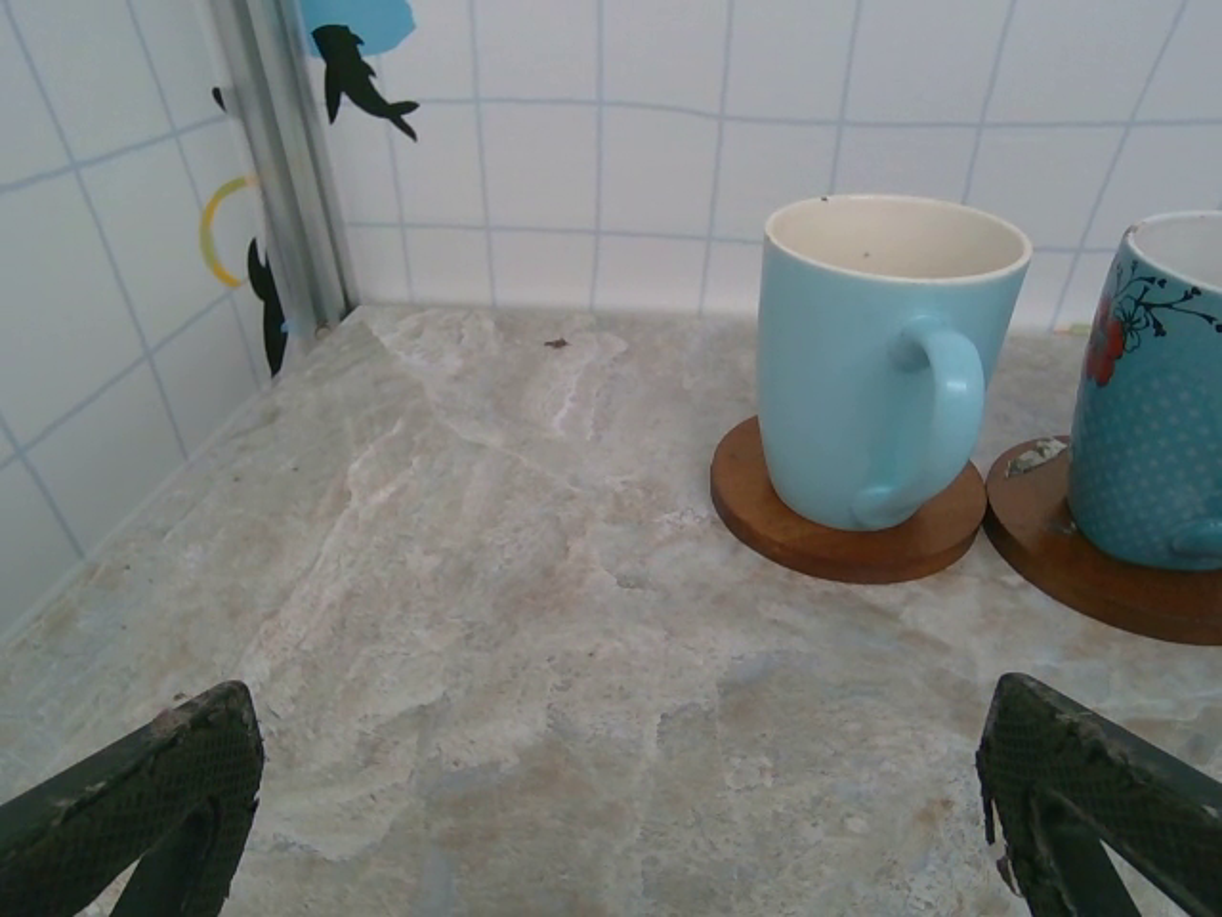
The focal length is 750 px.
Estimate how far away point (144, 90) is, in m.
0.369
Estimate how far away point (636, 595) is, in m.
0.273
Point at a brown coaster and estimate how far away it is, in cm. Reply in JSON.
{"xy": [1173, 606], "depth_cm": 24.8}
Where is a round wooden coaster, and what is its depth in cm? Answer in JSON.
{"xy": [905, 553], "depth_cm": 27.2}
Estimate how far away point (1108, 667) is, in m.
0.240
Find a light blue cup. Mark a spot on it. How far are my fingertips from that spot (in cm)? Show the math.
Where the fingertips would meet: at (619, 719), depth ≈ 9.6 cm
Light blue cup: at (888, 295), depth ≈ 21.1 cm
Ahead = object depth − fingertip depth = 21.1 − 9.6 = 11.5 cm
Right of the fingertips ≈ 7.8 cm
Down from the fingertips ≈ -8.0 cm
Total distance = √(ahead² + right² + down²) = √(11.5² + 7.8² + (-8.0)²) = 16.0 cm
